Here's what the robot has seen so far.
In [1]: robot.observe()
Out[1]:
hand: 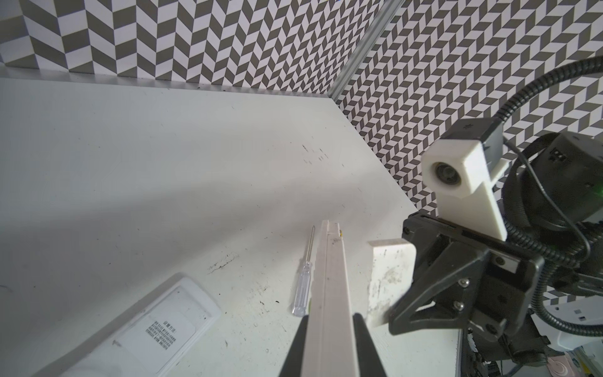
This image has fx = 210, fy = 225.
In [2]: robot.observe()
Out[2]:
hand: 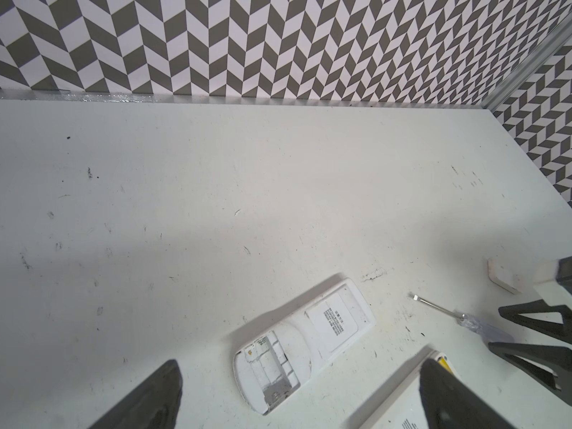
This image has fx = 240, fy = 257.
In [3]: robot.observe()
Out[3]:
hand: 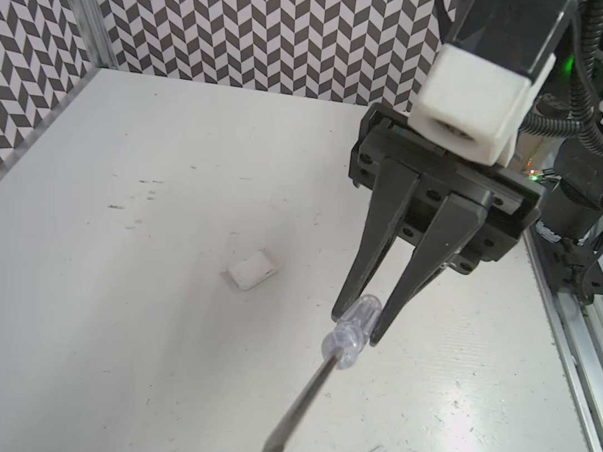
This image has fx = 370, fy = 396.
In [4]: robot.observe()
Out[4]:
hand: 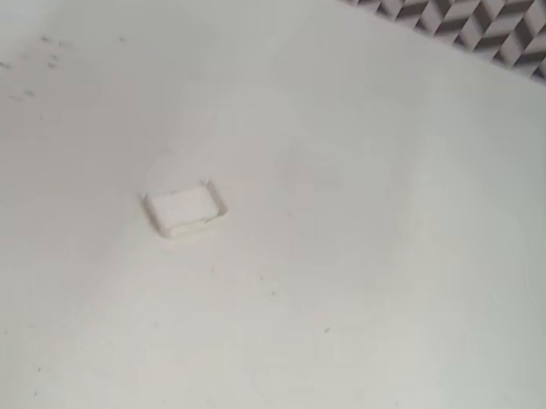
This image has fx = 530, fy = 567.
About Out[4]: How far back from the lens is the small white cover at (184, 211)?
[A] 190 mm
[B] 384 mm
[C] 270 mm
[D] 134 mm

B

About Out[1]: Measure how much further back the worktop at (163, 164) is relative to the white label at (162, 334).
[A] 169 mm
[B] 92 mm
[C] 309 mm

B

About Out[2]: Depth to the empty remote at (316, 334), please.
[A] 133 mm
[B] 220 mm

B

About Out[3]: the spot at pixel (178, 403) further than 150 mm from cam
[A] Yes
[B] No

A

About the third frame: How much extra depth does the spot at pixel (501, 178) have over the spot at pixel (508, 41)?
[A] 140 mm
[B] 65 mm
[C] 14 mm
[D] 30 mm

B

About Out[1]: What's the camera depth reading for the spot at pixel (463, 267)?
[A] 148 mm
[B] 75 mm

A

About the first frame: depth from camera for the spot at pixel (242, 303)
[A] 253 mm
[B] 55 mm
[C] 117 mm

A

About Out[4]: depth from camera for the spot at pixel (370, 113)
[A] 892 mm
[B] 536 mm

B

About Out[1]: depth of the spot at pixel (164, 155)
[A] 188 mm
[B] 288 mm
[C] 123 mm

B

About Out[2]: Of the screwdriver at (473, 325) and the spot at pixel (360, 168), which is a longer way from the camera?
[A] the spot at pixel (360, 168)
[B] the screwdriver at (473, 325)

A

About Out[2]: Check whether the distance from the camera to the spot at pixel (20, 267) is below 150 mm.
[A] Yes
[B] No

B

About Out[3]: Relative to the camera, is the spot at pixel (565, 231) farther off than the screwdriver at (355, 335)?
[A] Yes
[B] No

A

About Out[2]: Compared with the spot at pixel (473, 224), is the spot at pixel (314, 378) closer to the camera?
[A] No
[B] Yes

B

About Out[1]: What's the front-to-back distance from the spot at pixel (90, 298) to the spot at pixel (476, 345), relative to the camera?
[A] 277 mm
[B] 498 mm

A

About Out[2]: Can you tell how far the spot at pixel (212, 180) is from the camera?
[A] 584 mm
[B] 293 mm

B

